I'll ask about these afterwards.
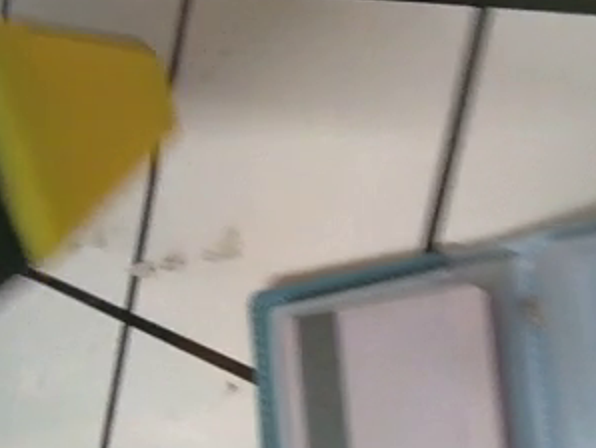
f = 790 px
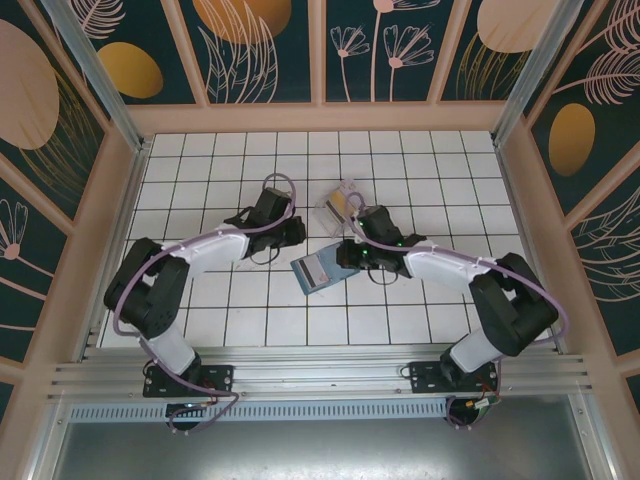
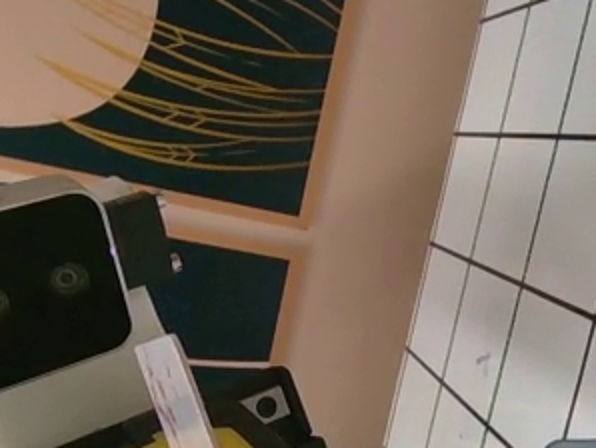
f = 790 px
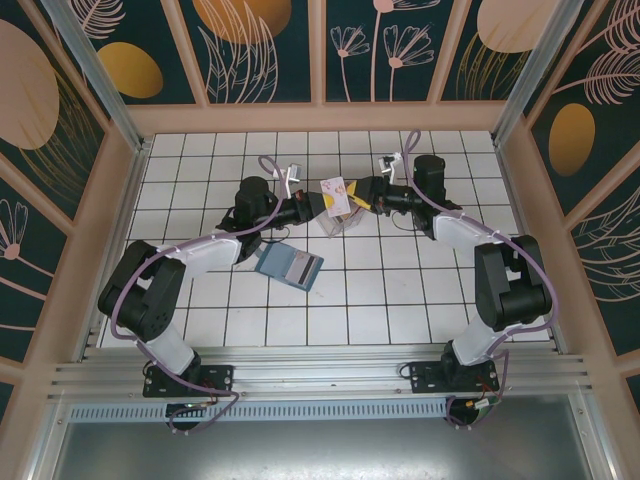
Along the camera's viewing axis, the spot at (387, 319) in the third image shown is 79.6 cm out.
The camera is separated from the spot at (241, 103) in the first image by 22.0 cm.
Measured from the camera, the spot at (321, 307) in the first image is 19.4 cm away.
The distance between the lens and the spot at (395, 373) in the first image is 17.8 cm.
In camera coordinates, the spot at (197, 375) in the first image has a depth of 22.3 cm.
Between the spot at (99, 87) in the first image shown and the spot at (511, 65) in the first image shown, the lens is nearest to the spot at (99, 87) in the first image shown.
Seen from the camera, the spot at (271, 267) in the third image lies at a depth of 78.4 cm.
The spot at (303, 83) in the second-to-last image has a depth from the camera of 76.9 cm.
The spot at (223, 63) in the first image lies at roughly 22.6 cm from the camera.
